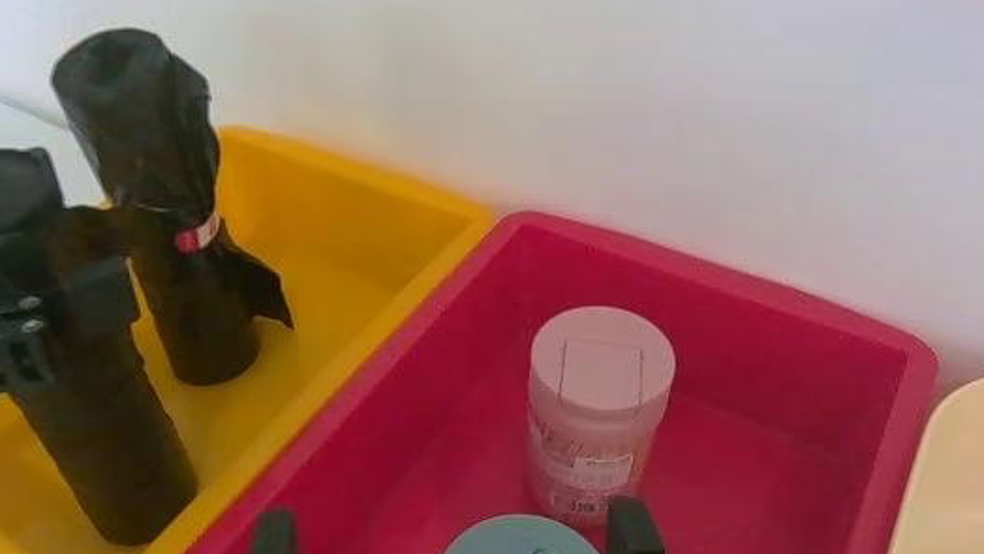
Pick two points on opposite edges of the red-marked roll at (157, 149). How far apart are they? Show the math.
Physical size: about 16.2 cm
Endpoints: (107, 31), (249, 366)
Apparent size = sqrt((249 - 107)^2 + (366 - 31)^2) = 364 px
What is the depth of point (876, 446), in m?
0.247
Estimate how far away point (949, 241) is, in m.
0.256
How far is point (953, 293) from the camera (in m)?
0.266
